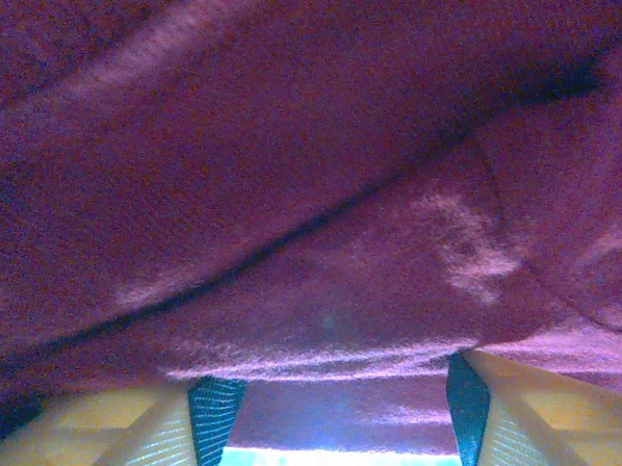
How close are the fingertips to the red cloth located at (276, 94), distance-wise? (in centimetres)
about 6.2 centimetres
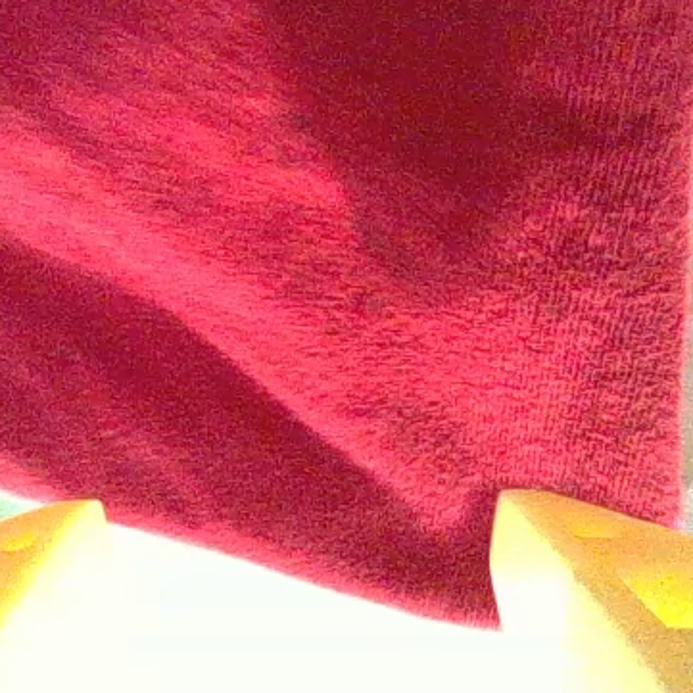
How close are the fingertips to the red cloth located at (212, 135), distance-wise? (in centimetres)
about 5.2 centimetres
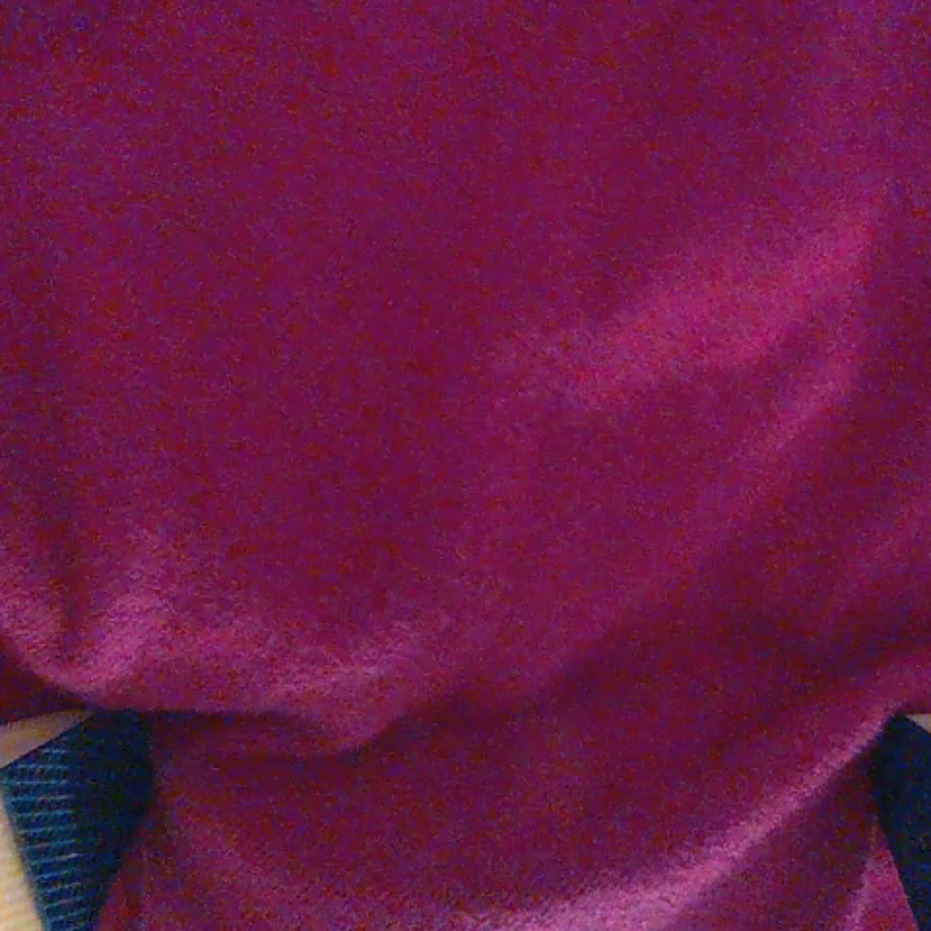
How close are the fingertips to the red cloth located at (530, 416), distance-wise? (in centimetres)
about 3.6 centimetres
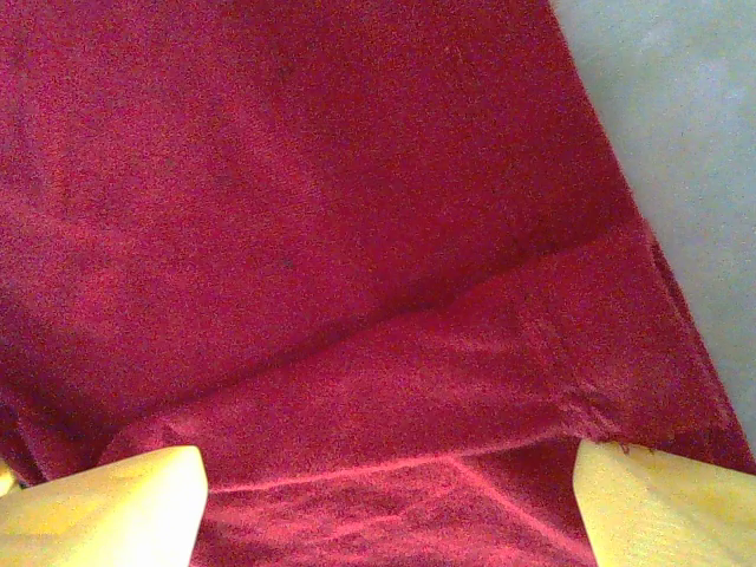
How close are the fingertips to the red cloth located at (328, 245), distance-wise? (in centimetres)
about 5.9 centimetres
